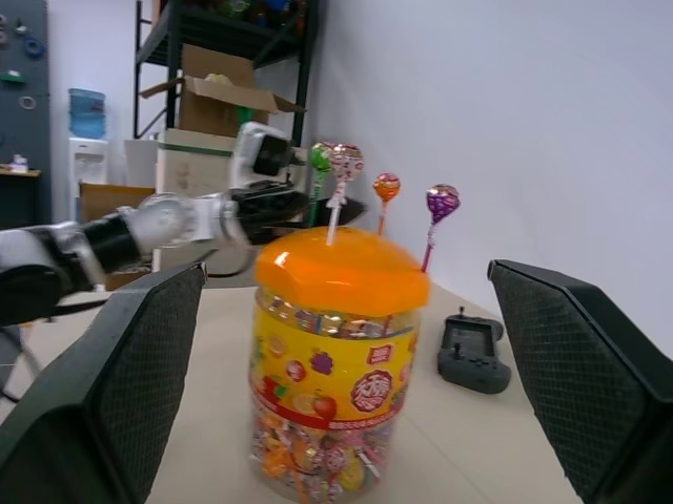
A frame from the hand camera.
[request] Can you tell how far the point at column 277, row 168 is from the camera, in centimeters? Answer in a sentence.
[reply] The point at column 277, row 168 appears at a camera distance of 42.6 cm.
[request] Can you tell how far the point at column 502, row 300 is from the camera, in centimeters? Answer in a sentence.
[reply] The point at column 502, row 300 appears at a camera distance of 9.8 cm.
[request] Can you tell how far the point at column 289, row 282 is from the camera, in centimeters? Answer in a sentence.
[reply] The point at column 289, row 282 appears at a camera distance of 30.9 cm.
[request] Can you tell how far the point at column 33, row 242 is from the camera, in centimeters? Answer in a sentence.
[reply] The point at column 33, row 242 appears at a camera distance of 34.0 cm.
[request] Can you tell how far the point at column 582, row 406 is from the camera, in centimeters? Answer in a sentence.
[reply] The point at column 582, row 406 appears at a camera distance of 6.7 cm.
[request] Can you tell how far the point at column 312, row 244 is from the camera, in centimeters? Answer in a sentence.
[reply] The point at column 312, row 244 appears at a camera distance of 33.3 cm.
